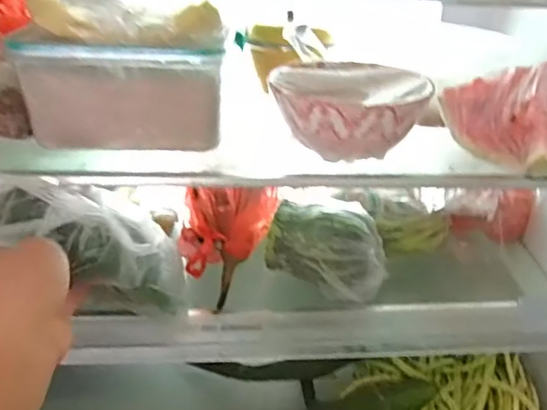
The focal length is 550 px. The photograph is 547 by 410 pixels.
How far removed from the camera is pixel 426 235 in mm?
690

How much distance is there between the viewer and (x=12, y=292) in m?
0.402

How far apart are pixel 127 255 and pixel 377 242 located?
0.284 metres

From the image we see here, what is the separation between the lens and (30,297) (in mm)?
403

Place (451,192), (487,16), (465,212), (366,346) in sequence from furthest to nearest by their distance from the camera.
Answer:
(487,16), (465,212), (451,192), (366,346)

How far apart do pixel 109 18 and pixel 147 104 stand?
8.1 cm

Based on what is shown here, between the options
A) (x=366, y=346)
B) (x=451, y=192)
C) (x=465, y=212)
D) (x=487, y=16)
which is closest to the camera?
(x=366, y=346)

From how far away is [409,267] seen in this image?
2.956ft

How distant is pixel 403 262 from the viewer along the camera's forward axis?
2.972 feet

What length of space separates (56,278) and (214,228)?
0.222 metres

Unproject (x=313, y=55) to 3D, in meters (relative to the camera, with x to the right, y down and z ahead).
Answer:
(0.046, -0.170, 0.615)

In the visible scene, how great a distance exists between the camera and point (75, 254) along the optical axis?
515 millimetres

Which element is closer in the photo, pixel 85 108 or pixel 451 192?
pixel 85 108

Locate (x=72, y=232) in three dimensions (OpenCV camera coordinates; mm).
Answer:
(-181, 24, 519)

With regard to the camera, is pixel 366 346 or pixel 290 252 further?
pixel 290 252

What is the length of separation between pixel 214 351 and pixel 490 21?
634 mm

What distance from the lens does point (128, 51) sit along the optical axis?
1.656ft

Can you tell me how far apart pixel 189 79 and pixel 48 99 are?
0.129 meters

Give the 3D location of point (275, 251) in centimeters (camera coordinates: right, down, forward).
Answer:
(0.4, 5.3, 62.3)

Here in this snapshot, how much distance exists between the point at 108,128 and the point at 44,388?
246 mm

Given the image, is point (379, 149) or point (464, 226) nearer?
point (379, 149)

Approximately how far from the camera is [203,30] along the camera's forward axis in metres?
0.527

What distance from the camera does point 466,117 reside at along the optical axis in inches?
20.89
